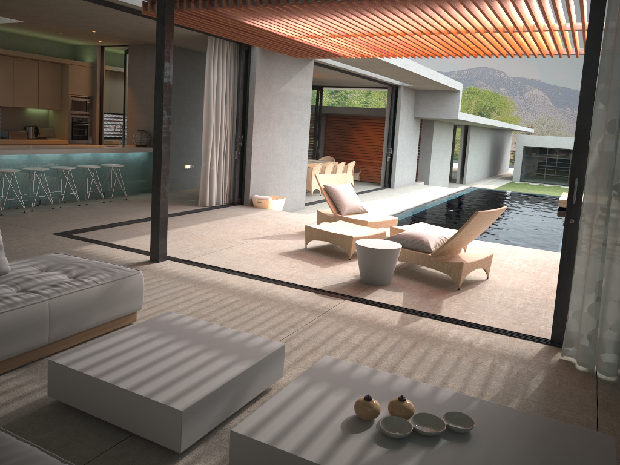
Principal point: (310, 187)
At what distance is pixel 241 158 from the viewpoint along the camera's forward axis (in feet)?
32.5

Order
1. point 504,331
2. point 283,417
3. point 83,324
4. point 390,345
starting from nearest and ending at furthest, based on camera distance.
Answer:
point 283,417 < point 83,324 < point 390,345 < point 504,331

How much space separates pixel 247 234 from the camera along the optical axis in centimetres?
741

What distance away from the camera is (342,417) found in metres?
2.39

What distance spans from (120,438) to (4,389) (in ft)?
2.84

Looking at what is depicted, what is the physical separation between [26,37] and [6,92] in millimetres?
1365

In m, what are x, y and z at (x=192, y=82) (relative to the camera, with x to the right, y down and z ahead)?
(-2.49, -2.23, 11.37)

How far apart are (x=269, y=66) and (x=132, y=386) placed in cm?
809

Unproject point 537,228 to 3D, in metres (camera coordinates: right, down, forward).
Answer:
(4.82, 0.87, 11.31)

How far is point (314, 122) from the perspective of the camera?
19233 millimetres

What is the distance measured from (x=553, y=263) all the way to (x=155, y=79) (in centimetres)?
528

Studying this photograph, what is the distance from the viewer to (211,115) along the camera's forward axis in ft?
30.3

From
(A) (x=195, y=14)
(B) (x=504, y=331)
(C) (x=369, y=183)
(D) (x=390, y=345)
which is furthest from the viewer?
(C) (x=369, y=183)

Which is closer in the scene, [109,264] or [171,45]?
[109,264]

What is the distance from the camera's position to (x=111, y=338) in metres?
3.07

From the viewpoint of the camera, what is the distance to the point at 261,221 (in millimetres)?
8426

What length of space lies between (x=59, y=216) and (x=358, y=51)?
5.25 meters

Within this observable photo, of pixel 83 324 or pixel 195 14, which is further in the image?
pixel 195 14

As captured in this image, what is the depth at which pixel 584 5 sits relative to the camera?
16.4 feet

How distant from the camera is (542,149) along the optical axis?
102 feet

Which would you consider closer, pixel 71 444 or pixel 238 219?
pixel 71 444

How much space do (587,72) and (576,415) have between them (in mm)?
2322

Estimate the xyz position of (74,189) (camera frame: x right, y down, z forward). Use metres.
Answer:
(-4.06, 0.03, 9.24)
